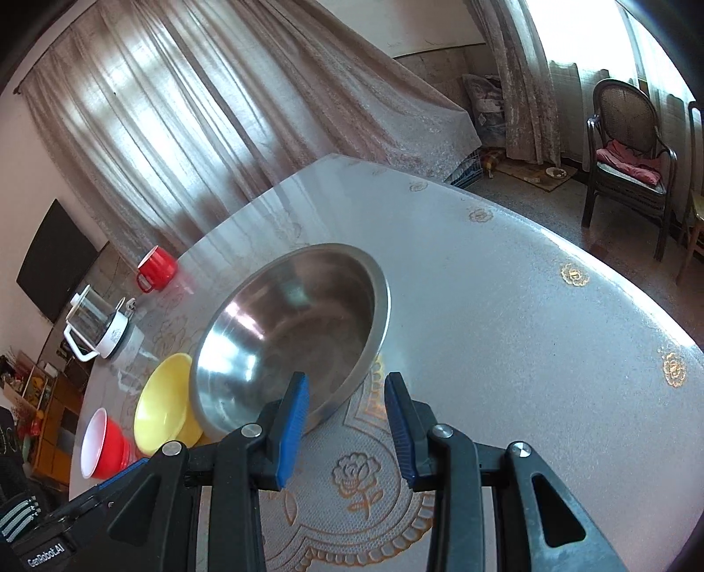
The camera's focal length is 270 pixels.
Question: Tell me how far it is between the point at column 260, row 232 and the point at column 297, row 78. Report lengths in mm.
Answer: About 1295 mm.

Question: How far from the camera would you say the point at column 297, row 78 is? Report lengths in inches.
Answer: About 43 in.

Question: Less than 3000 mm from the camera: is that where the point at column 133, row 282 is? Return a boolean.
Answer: True

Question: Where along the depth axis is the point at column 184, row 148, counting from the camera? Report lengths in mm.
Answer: About 1200 mm.

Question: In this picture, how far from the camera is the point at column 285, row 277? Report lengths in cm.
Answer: About 23 cm.

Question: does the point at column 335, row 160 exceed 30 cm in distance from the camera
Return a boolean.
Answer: True

